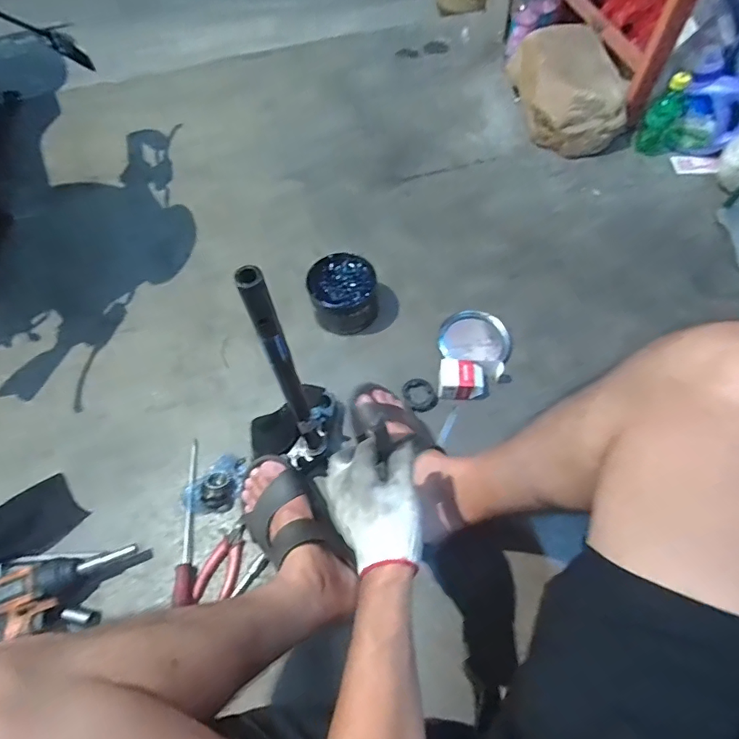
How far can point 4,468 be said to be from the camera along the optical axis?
2.581 feet

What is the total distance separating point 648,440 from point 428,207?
888mm

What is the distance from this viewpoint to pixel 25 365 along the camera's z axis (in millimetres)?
903

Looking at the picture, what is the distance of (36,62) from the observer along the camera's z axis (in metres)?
1.47

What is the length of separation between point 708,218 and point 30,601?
142.4cm

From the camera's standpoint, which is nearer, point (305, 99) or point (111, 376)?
point (111, 376)

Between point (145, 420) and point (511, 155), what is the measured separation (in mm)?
984

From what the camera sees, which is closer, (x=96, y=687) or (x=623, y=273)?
(x=96, y=687)

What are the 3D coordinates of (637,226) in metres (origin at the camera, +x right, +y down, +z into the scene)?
(0.596, -0.319, 1.030)

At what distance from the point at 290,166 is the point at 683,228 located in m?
0.95

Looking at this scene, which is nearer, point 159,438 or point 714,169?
point 159,438

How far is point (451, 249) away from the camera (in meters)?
1.06

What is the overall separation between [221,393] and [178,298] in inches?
9.80

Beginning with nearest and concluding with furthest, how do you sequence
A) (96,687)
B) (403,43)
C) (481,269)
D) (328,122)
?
(96,687) < (481,269) < (328,122) < (403,43)

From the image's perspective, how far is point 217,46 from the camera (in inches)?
73.10

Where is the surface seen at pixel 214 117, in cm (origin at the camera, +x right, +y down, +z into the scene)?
(-43.8, -71.1, 131.0)

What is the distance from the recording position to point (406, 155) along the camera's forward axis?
47.01 inches

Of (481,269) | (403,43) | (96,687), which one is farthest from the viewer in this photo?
(403,43)

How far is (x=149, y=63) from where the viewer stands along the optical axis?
5.815 feet

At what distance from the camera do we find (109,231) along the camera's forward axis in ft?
3.59

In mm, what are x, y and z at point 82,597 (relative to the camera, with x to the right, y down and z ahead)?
(-414, 329, 668)

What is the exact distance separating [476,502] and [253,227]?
0.85 m

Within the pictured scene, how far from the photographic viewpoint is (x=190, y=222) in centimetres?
107.4
